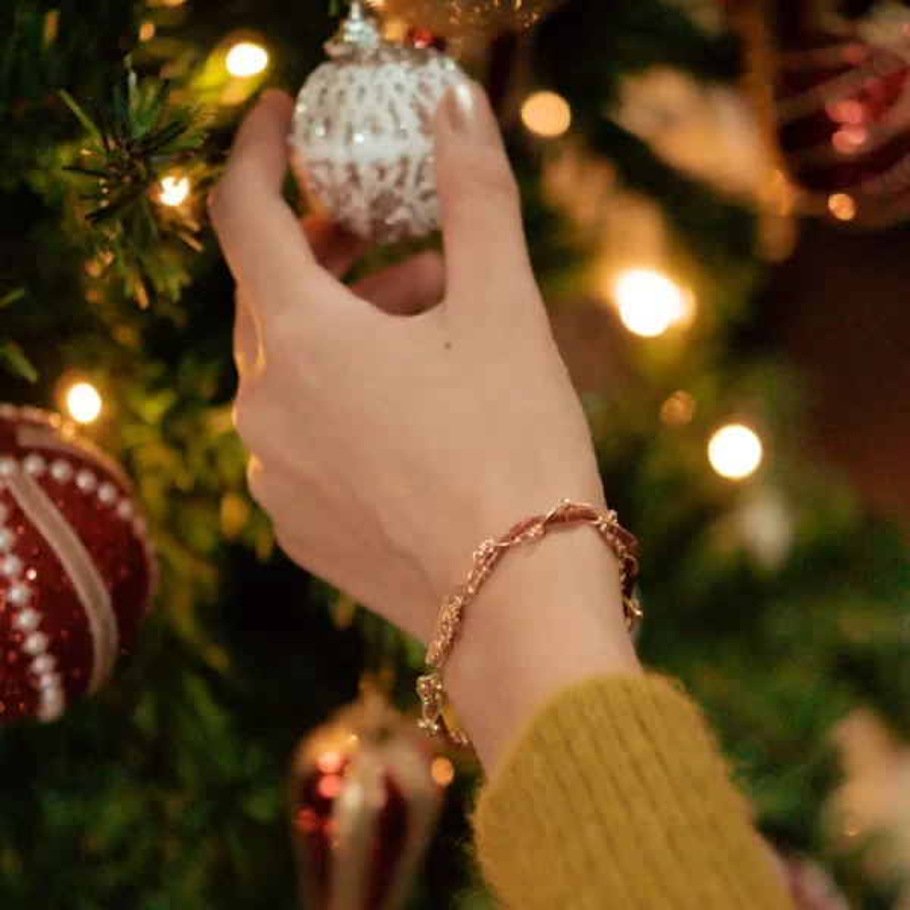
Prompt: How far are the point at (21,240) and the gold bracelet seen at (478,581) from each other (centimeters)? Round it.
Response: Close to 19 centimeters.

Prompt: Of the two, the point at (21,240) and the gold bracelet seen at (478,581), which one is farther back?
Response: The point at (21,240) is farther.

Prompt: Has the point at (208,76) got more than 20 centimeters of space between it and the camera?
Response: yes

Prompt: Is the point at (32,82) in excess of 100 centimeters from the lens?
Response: no

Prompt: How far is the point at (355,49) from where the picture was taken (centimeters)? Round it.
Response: Looks like 39 centimeters.

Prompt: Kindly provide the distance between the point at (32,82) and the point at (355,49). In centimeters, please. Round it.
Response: ~10 centimeters

